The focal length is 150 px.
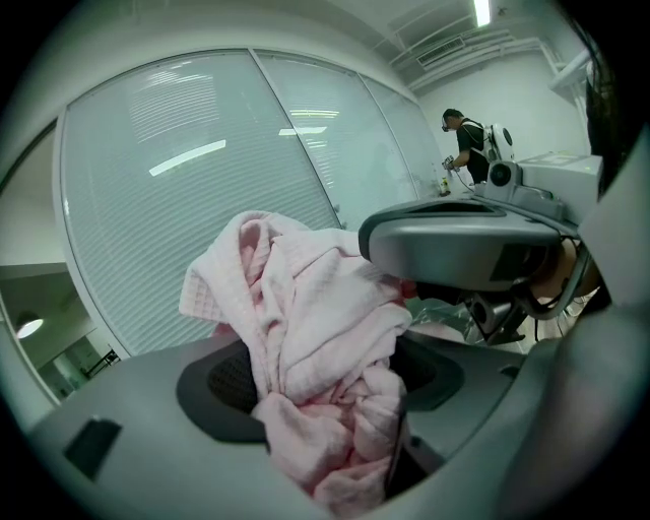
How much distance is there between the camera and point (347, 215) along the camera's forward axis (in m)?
0.794

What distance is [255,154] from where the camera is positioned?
1.724ft

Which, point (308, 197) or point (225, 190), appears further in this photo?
point (308, 197)

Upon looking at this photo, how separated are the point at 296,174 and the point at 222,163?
30.8 cm

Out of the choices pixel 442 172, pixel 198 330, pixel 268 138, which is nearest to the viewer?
pixel 198 330

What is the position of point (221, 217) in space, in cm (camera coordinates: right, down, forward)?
(-36.5, -13.6, 47.3)

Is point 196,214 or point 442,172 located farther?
point 442,172

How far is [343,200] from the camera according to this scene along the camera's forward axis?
0.780 m

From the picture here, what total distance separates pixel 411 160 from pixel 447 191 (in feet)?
3.049

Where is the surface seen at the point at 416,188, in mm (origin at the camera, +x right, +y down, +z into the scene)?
(907, -673, 1314)

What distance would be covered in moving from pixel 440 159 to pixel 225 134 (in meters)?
3.098

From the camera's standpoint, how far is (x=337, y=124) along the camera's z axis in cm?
76.8

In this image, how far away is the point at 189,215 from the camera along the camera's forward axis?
1.335ft

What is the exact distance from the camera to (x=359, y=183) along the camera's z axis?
84.9cm

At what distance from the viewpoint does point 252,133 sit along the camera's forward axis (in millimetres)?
508

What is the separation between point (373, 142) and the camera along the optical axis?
0.952 m

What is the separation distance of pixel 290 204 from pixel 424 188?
1551mm

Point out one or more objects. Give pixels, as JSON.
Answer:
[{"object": "pink cloth", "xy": [315, 334]}, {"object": "person", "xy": [469, 142]}]
